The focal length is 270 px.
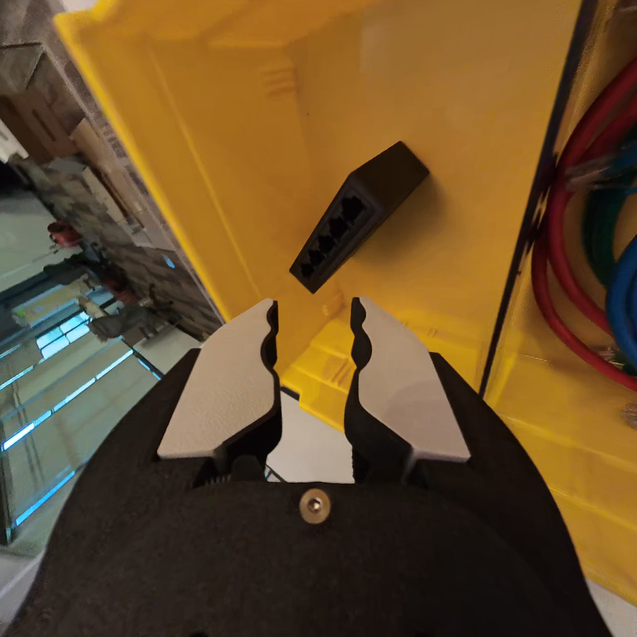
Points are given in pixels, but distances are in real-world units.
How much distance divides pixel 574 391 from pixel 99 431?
483.3 centimetres

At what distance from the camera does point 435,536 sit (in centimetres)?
4.6

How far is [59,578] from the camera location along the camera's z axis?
43 mm

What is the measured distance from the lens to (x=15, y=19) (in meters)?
1.654

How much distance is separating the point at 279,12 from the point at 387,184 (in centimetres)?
7.8

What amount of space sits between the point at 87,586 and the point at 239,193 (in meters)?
0.156

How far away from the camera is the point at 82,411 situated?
392.4 centimetres

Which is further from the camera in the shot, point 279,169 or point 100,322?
point 100,322

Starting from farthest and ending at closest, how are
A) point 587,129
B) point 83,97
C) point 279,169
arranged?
point 83,97 → point 279,169 → point 587,129

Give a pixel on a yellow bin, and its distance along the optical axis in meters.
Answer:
(213, 144), 0.133 meters

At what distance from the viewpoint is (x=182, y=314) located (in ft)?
13.522

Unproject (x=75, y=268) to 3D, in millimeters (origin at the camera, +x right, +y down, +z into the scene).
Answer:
(-4151, -860, 4571)

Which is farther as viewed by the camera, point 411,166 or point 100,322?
point 100,322

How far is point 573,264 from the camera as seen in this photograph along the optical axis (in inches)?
5.07

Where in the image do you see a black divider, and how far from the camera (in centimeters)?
(530,206), 6.5 centimeters

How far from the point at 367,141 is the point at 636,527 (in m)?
0.222

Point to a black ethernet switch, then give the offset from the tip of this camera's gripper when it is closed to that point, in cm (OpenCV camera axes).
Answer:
[358, 217], offset (2.0, -3.9, -1.9)

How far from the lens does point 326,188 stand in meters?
0.188

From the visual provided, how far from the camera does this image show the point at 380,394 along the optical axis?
0.077 metres

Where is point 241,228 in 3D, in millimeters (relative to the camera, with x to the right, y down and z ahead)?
(-46, -53, 157)
